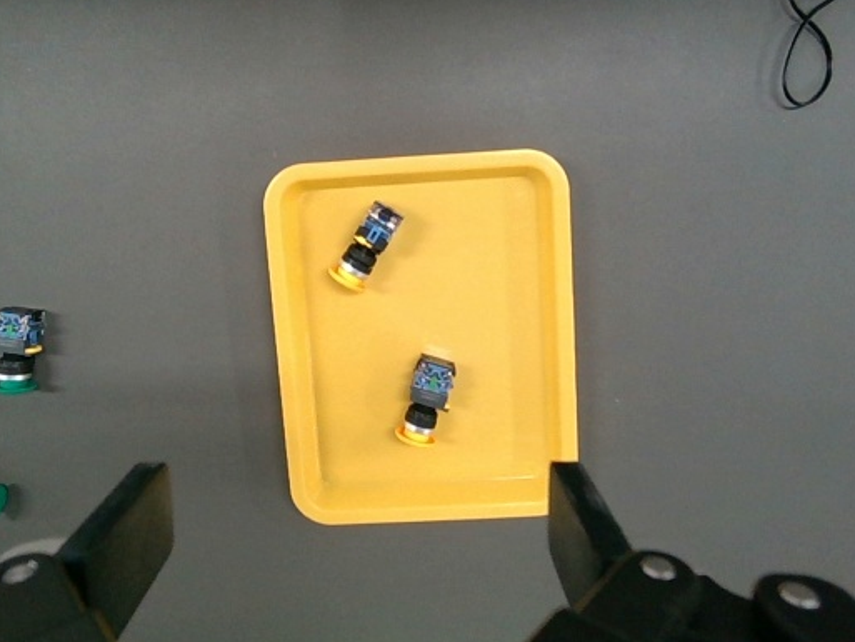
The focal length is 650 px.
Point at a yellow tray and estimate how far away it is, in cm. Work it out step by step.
Location: (469, 280)
Edges: (414, 156), (431, 519)
Apparent size = sqrt((431 - 414)^2 + (519 - 156)^2) = 363 px
Real size ≈ 33.4 cm
Distance = focal length * real size / apparent size = 650 * 33.4 / 363 = 59.8 cm
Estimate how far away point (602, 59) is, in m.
0.57
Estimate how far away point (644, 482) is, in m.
0.62
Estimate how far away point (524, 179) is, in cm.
57.9
